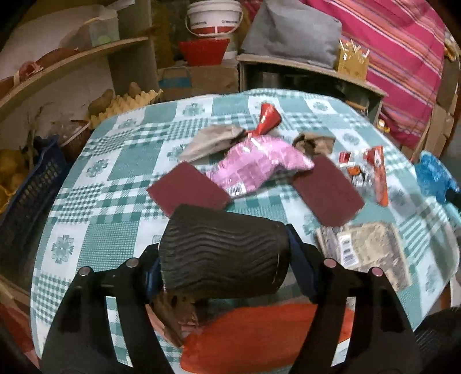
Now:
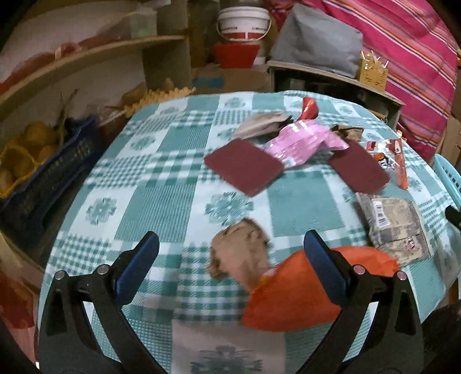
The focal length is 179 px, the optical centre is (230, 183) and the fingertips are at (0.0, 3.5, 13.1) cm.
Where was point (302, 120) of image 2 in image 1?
[256, 137]
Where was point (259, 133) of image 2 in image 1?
[208, 152]
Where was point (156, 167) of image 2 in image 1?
[105, 199]
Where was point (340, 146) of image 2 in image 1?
[303, 164]
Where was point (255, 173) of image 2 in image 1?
[199, 206]
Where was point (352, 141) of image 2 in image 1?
[320, 154]
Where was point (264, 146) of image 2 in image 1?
[212, 169]
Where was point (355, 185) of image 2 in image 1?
[320, 214]
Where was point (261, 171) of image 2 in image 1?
[205, 203]
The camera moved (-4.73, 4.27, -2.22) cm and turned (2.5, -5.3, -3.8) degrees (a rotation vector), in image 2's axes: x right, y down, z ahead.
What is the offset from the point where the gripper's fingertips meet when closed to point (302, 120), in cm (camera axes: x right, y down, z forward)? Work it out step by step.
Same point in image 1: (256, 137)
Lens distortion: too large to triangulate
Estimated depth: about 20.7 cm
Right of the camera: about 9.4 cm
Down from the camera: about -8.0 cm
Offset = (right, down, depth) - fingertips = (9.4, -8.0, 20.7) - (0.0, 3.5, 13.1) = (9.4, -11.5, 7.6) cm
If I closed now, would that point be between the fingertips? no
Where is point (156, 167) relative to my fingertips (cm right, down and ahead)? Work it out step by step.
Same point in image 1: (105, 199)
Lens distortion: too large to triangulate
Estimated depth: about 23.3 cm
Right of the camera: about -10.3 cm
Down from the camera: about -2.2 cm
Offset = (right, down, depth) - fingertips = (-10.3, -2.2, 23.3) - (0.0, 3.5, 13.1) = (-10.3, -5.7, 10.2) cm
If I closed now, would that point be between the fingertips? no
